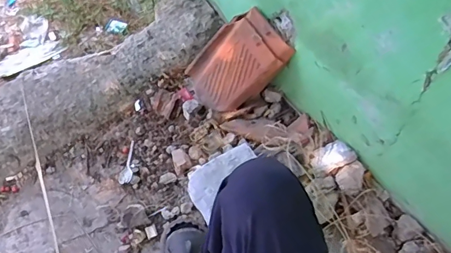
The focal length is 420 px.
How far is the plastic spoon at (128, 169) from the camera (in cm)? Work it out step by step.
Opposite edges: (134, 141), (119, 183)
Physical size across the line of sight ≈ 13.1 cm
Size in the image = √((134 − 119)² + (183 − 141)²) = 45 px
Distance = focal length × physical size / size in the image = 420 × 13.1 / 45 = 122.3 cm
